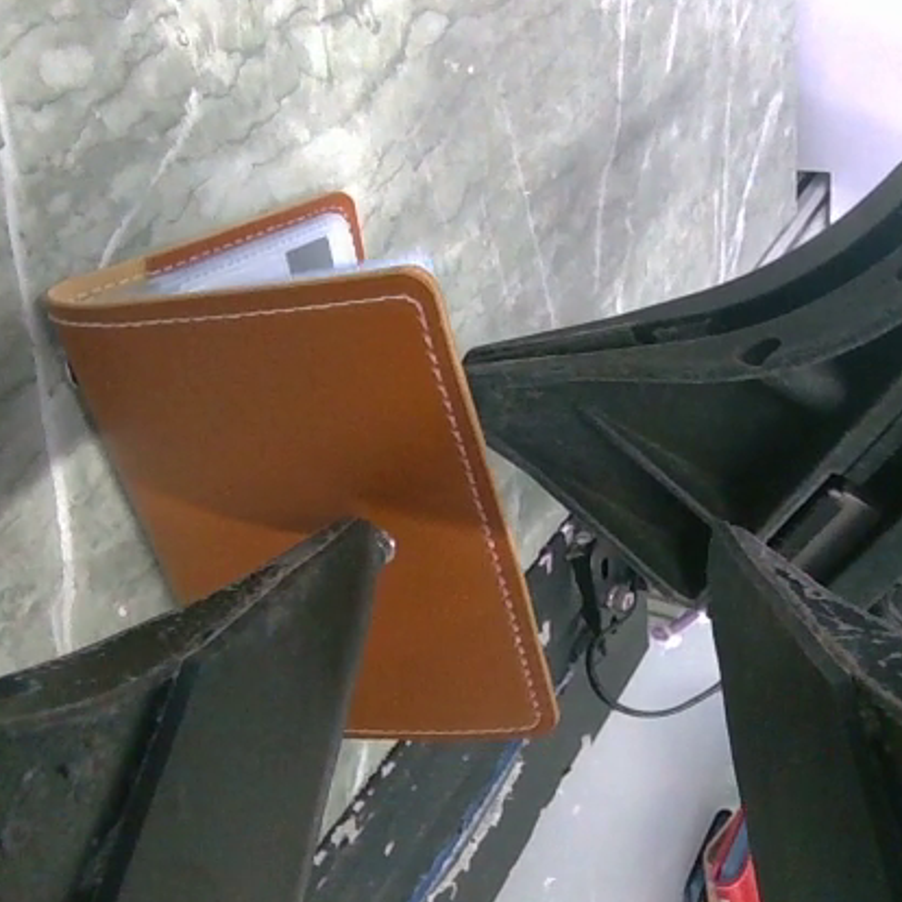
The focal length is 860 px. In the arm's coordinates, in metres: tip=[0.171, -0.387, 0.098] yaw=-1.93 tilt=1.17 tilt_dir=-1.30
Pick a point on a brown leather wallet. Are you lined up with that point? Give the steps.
Brown leather wallet: at (264, 412)
Going straight down, the gripper lands at: (218, 468)
Gap right in the picture ≈ -0.022 m (as if seen from straight overhead; perspective puts the point's pixel right of the landing spot)
Gap up in the picture ≈ 0.024 m
Picture right, in the arm's axes = (cos(yaw), sin(yaw)) = (cos(-1.93), sin(-1.93)) = (-0.352, -0.936)
Picture up, in the arm's axes = (-sin(yaw), cos(yaw)) = (0.936, -0.352)
Move = gap right × picture right + gap up × picture up = -0.022 × (-0.352, -0.936) + 0.024 × (0.936, -0.352) = (0.030, 0.012) m
Target = tip + move = (0.171, -0.387) + (0.030, 0.012) = (0.201, -0.375) m
Distance to move = √(0.030² + 0.012²) = 0.032 m
Lined up (within 0.02 m)? 0.032 ≥ 0.02, so no
